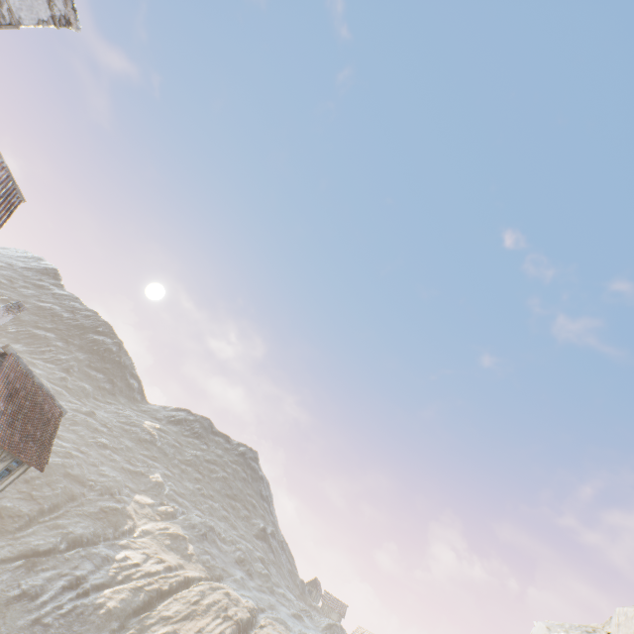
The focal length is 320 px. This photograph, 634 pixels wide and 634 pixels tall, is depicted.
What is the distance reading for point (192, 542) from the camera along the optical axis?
179 feet

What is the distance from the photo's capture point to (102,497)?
48531 millimetres

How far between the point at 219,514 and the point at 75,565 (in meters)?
48.8

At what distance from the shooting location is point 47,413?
1941 centimetres

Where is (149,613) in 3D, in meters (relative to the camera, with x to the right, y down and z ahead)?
(-17.88, 31.59, 33.75)

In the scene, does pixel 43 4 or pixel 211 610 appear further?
pixel 211 610

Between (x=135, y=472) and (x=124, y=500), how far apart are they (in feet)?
49.4

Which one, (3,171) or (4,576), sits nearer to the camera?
(3,171)

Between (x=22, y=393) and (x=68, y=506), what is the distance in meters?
37.1

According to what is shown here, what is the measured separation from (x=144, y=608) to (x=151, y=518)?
827 inches

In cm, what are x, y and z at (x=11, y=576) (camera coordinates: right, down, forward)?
(-2778, 2355, 2881)

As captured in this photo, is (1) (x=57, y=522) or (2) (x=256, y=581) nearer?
(1) (x=57, y=522)

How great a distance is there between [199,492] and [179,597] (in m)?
44.6

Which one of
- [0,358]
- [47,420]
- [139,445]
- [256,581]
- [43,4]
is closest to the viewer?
[43,4]

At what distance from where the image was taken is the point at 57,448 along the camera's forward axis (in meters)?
50.8

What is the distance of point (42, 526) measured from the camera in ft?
118

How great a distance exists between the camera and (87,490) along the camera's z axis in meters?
47.6

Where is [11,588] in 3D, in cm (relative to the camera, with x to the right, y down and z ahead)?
(-2690, 2394, 2791)

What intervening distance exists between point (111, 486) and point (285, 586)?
51.8m

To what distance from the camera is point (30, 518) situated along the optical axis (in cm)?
3584

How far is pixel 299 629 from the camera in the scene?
162ft

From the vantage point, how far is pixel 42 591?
29234 millimetres

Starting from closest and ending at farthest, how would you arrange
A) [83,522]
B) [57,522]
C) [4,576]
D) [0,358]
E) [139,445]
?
1. [0,358]
2. [4,576]
3. [57,522]
4. [83,522]
5. [139,445]
